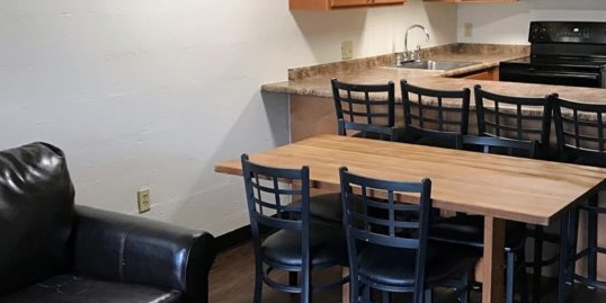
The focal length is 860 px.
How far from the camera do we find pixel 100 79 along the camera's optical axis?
12.8 ft

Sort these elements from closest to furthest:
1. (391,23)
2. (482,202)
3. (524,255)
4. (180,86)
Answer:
(482,202) < (524,255) < (180,86) < (391,23)

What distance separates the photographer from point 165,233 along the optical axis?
9.76 feet

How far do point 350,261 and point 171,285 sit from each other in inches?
24.4

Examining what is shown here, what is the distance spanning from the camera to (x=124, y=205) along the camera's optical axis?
4.09 meters

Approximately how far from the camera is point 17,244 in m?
2.96

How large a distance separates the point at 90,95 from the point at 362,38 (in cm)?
217

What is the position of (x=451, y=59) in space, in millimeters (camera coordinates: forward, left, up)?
(6094, -1066, 666)

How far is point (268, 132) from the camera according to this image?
4.91 m

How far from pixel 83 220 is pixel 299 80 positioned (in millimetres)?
2081

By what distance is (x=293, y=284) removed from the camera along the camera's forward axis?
154 inches

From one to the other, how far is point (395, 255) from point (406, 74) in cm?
240

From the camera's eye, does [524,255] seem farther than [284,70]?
No

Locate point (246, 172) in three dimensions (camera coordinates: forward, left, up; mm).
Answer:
(3202, 209, -79)

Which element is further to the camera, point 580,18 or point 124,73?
point 580,18

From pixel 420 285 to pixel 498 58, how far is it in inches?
138

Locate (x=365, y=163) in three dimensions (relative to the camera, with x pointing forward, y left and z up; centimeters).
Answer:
(339, -25, -5)

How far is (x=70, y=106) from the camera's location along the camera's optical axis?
12.5ft

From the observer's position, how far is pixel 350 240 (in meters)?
2.99

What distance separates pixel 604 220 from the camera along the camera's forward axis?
3.86 meters

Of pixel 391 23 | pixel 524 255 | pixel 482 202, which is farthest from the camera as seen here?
pixel 391 23

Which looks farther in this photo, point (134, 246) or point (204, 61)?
point (204, 61)

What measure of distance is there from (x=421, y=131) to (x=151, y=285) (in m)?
1.59
